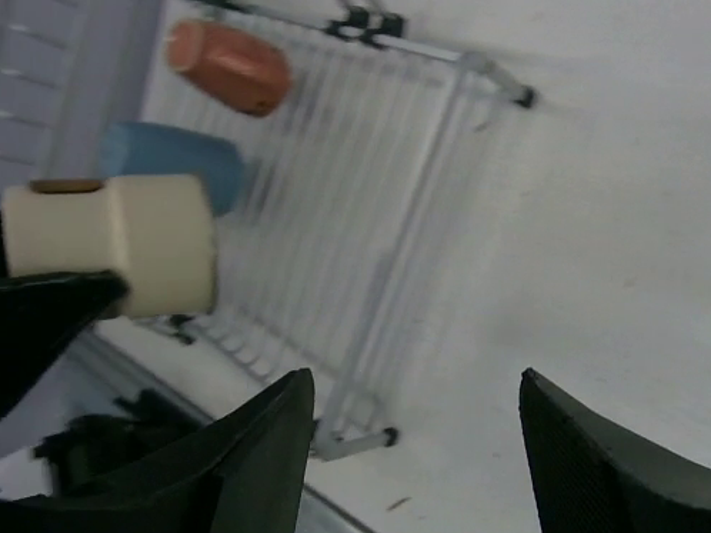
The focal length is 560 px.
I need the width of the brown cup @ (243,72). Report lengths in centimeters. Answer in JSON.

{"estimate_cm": 5.9}

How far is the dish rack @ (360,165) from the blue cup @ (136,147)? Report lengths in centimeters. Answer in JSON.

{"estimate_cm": 18.7}

